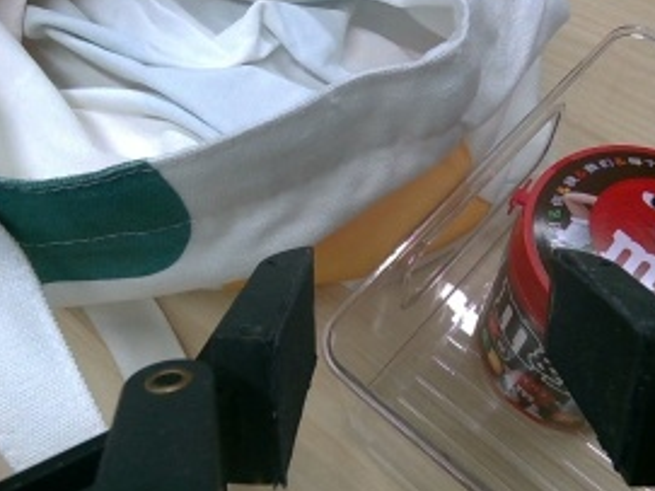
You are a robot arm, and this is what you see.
**Along the viewing direction, how far away is the surface at (581, 446)? Answer in metres.**
0.173

**Along the viewing direction, how far away is the tub at (648, 238)? Answer in metres.**
0.122

**Along the viewing direction, how far away is the bag at (175, 83)? Answer in metres.**
0.249

**Along the viewing direction, how far away is the surface at (595, 185)? Answer in metres.**
0.133

**Along the viewing direction, how far away is the surface at (66, 354)? Answer in metres.**
0.134

**Along the viewing direction, how far away is the surface at (477, 436)? Answer in metres.**
0.179

**What's the camera depth reading for the surface at (85, 54)? Answer in metres.**
0.265

**The surface at (474, 119) and the surface at (182, 61): which is further from the camera?**
surface at (182, 61)

